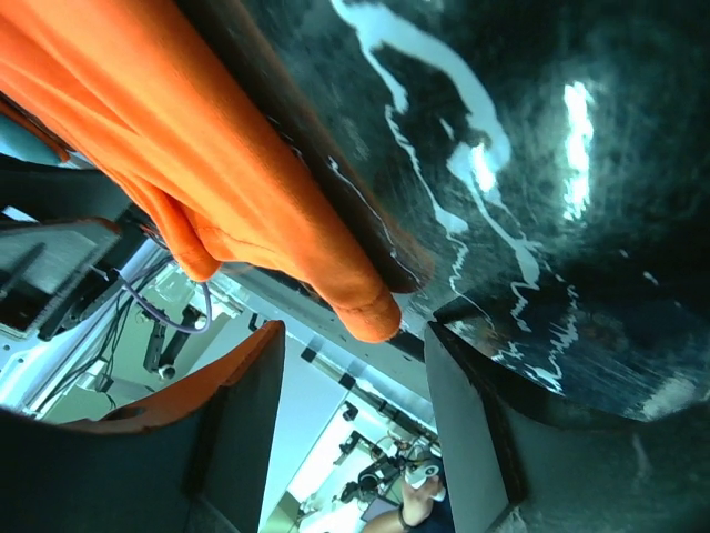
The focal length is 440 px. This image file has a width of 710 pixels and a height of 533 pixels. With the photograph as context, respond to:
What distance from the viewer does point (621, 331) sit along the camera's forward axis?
0.08m

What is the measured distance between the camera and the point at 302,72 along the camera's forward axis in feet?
0.22

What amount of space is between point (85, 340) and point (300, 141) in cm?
84.6

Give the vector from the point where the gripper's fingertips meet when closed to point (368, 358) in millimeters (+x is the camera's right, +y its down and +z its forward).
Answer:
(9, 45, 176)

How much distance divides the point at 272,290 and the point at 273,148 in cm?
26.1

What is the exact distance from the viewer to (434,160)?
67 millimetres

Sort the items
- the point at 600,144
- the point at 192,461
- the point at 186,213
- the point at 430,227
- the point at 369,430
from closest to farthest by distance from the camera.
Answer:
1. the point at 600,144
2. the point at 192,461
3. the point at 430,227
4. the point at 186,213
5. the point at 369,430

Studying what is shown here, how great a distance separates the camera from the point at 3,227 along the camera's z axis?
218 millimetres

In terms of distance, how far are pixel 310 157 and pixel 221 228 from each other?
91 mm

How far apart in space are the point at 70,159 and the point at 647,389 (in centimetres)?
49.6

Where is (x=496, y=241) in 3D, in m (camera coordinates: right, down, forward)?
(0.024, -0.005, 0.077)

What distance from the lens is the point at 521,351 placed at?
0.12 m

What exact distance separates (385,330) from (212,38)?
9.4 centimetres

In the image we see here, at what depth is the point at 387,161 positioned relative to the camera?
7.6 cm

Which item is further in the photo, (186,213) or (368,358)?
(368,358)

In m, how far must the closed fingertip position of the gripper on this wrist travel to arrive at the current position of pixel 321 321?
0.17

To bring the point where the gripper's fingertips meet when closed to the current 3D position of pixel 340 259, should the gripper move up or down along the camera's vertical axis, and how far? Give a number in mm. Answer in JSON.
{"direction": "up", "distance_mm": 23}

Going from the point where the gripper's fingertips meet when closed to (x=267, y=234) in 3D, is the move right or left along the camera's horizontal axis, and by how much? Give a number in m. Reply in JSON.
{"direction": "left", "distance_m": 0.027}

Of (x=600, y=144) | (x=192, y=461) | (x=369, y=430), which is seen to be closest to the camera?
(x=600, y=144)

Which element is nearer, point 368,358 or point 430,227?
point 430,227

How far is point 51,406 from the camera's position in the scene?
2.595 feet

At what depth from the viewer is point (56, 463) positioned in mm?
42

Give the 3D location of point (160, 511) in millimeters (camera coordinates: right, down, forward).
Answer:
(-28, 34, 61)

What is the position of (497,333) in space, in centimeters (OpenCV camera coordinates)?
(3.8, 1.7, 11.9)

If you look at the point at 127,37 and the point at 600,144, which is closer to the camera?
the point at 600,144

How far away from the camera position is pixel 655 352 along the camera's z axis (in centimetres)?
7.6
